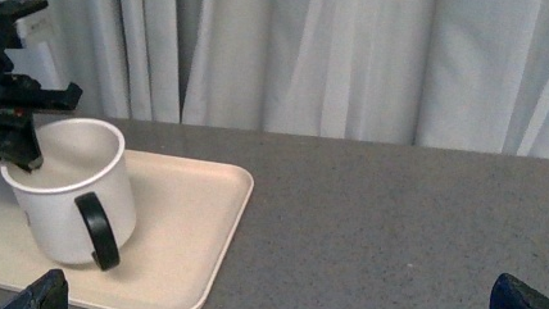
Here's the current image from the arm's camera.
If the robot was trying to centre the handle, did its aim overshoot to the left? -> No.
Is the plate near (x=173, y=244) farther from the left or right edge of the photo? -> Right.
